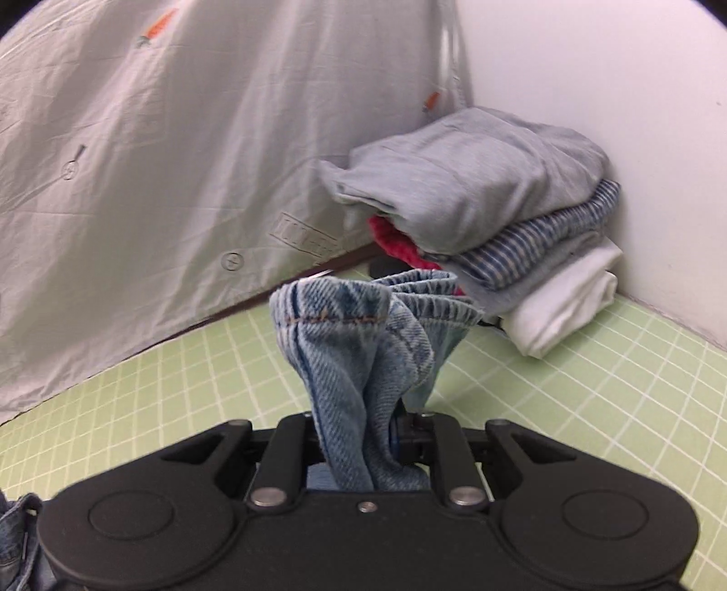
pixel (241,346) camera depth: 418 mm
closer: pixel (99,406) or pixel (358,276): pixel (99,406)
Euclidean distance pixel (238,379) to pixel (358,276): 259 mm
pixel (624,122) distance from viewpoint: 284 mm
